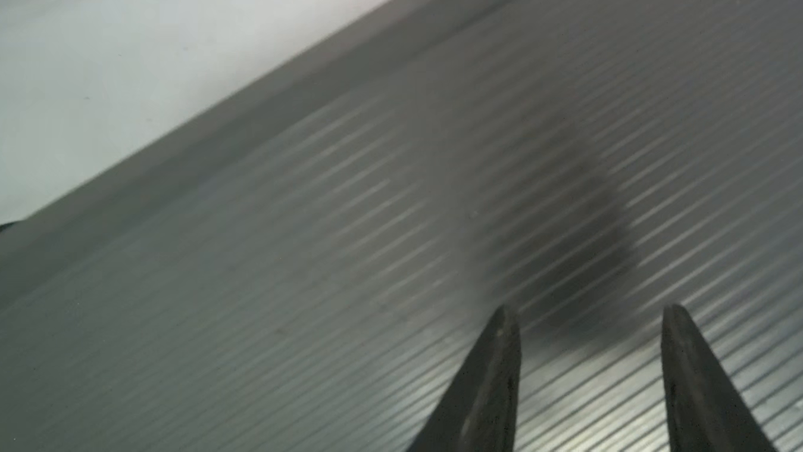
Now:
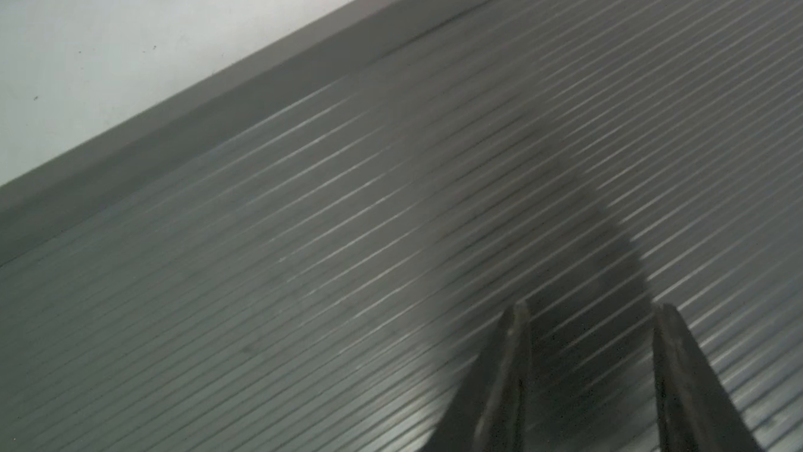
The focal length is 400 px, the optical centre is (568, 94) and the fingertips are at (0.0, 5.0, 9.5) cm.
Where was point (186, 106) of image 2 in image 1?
[224, 118]
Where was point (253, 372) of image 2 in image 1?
[286, 350]
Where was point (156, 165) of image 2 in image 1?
[195, 172]
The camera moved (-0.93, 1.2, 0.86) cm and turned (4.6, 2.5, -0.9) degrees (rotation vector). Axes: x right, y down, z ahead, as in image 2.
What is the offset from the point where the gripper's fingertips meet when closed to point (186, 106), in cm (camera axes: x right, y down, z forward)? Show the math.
Match in image 1: (224, 118)
Lens distortion: small
Corrected for the turn = (224, 118) rotated by (-4.6, -2.5, 0.9) degrees = (189, 146)
Parallax in y = 146 - 106 = 40 px
Pixels from centre = 146 - 94 = 52 px
Depth = (focal length · move down - pixels from centre · move ahead) / parallax = (400 · 1.2 - 52 · 0.86) / 40 = (480 - 44.72) / 40 = 435.28 / 40 = 10.9 cm
Right of the camera = (x - centre x) · depth / focal length = (186 - 568) · 10.9 / 400 = -10.4 cm
Down from the camera = (y - centre y) · depth / focal length = (106 - 94) · 10.9 / 400 = 0.3 cm
Offset = (right, down, depth) - fingertips = (-10.4, 0.3, 10.9) - (0.0, 5.0, 9.5) = (-10.4, -4.7, 1.4) cm
Would the fingertips close on that exact spot? no
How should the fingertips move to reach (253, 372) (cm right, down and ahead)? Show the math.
Match in image 1: (286, 350)
Lens distortion: small, but non-square pixels can throw off triangulation
Depth by eye ≈ 9.7 cm
Right of the camera ≈ -7.7 cm
Down from the camera ≈ 6.3 cm
Offset = (right, down, depth) - fingertips = (-7.7, 6.3, 9.7) - (0.0, 5.0, 9.5) = (-7.7, 1.3, 0.2) cm
Would the fingertips close on that exact spot? no
